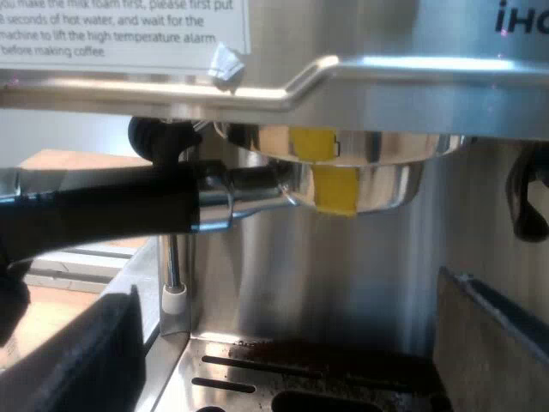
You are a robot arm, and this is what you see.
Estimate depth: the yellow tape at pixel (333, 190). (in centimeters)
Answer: 18.6
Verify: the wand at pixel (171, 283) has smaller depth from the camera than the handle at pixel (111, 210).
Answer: No.
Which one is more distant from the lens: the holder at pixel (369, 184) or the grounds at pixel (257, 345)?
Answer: grounds
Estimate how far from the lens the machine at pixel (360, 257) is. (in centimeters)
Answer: 27.3
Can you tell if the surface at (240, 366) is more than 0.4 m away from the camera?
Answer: No.
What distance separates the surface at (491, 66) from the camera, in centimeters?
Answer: 11.8
